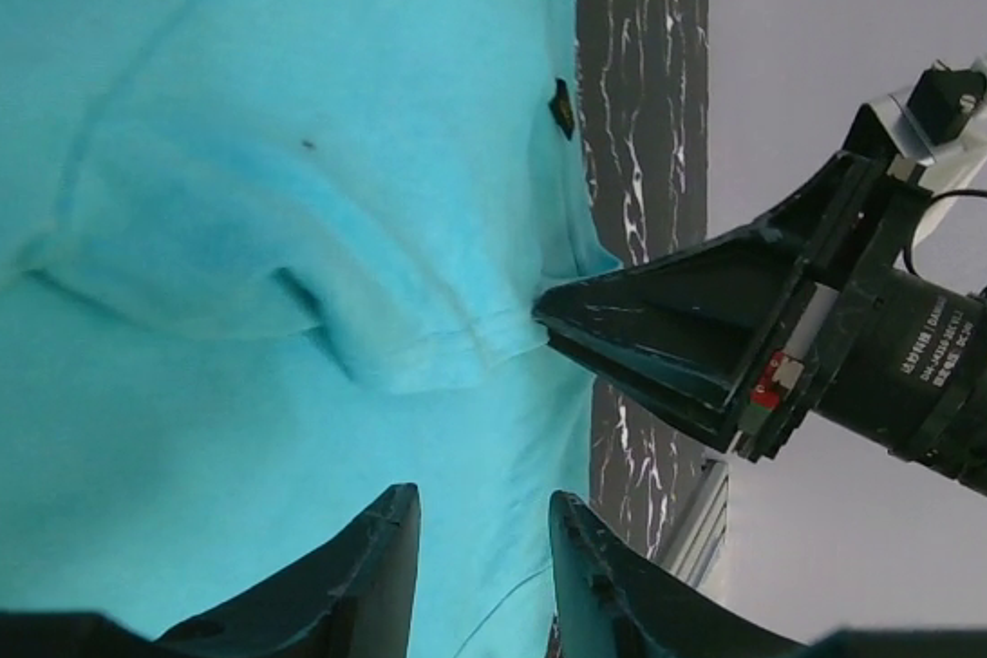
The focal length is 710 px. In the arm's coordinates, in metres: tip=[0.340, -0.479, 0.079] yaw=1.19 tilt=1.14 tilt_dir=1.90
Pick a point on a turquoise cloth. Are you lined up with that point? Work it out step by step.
Turquoise cloth: at (246, 225)
Going straight down, the gripper lands at: (277, 465)
Offset right in the image ≈ -0.007 m
Offset up in the image ≈ 0.058 m
Image right, in the arm's axes = (cos(yaw), sin(yaw)) = (cos(1.19), sin(1.19)) = (0.372, 0.928)
Image up, in the arm's axes = (-sin(yaw), cos(yaw)) = (-0.928, 0.372)
Move = offset right · image right + offset up · image up = -0.007 · (0.372, 0.928) + 0.058 · (-0.928, 0.372) = (-0.056, 0.015) m
New position = tip + move = (0.340, -0.479) + (-0.056, 0.015) = (0.284, -0.464) m
Distance to move = √((-0.056)² + 0.015²) = 0.058 m
Lined up (within 0.02 m)? 0.058 ≥ 0.02, so no
